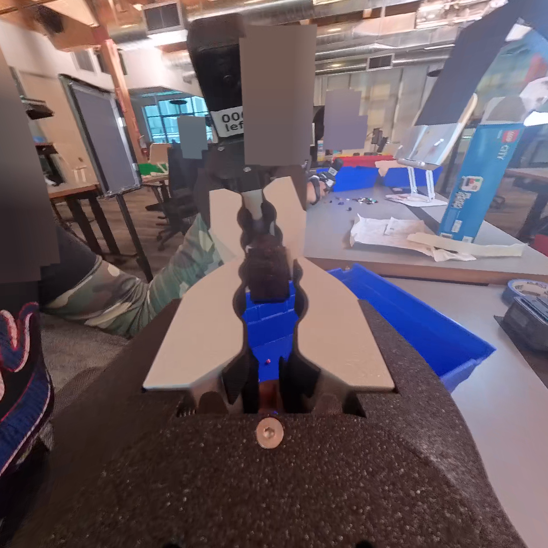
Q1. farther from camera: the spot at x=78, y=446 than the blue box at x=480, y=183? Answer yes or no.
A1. no

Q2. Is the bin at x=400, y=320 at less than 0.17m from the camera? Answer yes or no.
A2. no

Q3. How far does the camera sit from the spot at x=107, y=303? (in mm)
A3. 314mm

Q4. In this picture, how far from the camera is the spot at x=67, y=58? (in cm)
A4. 439.9cm

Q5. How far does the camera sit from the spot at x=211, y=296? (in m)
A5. 0.095m

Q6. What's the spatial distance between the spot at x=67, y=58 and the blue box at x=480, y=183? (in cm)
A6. 707.5cm

